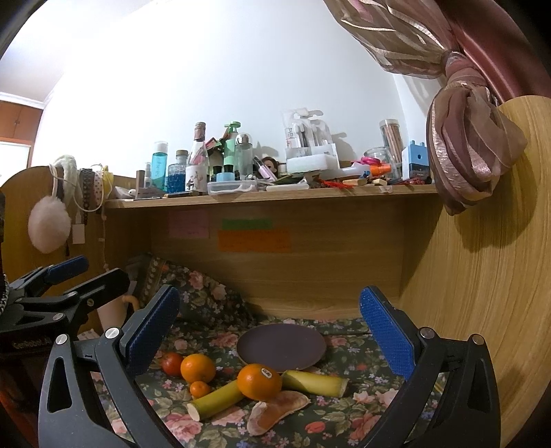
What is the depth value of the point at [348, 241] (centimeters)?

Looks like 53 centimeters.

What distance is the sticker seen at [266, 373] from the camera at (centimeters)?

It's roughly 25 centimeters from the lens.

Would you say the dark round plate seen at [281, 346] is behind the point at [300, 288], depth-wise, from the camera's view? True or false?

false

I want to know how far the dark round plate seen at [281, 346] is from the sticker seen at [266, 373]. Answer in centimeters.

About 19 centimeters, straight-line.

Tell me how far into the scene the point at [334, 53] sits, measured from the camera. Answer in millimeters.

Around 494 millimeters.

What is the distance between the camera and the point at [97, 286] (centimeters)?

That's 10 centimeters.

